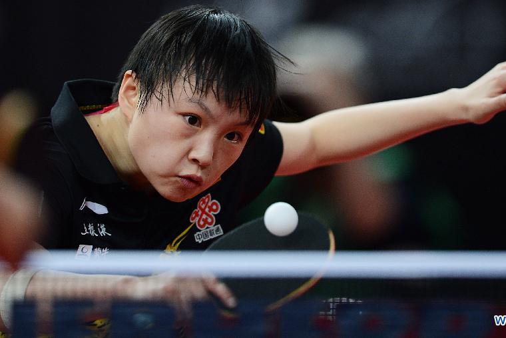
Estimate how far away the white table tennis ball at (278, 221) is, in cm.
664.4
